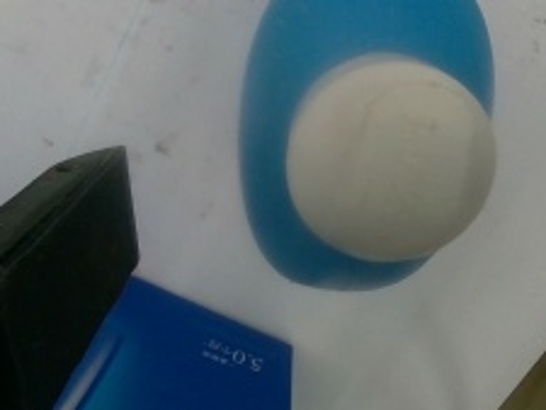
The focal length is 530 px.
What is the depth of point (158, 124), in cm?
26.8
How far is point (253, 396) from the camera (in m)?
0.254
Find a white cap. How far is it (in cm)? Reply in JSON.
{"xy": [391, 156], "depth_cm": 7.0}
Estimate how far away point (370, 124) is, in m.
0.069
